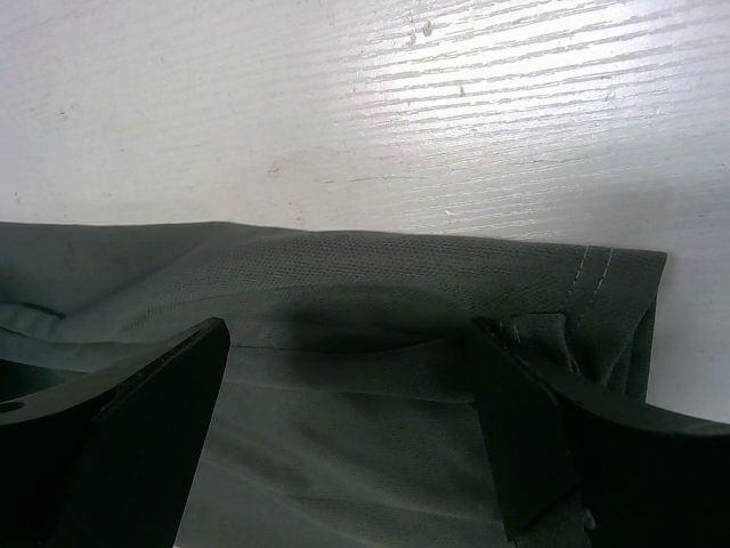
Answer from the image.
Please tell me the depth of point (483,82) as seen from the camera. approximately 5.5 inches
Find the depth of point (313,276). approximately 7.0 inches
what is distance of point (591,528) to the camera approximately 2.9 inches
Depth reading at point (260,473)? approximately 9.0 inches
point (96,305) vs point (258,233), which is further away point (96,305)
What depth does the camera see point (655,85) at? approximately 4.7 inches
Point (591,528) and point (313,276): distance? approximately 5.0 inches
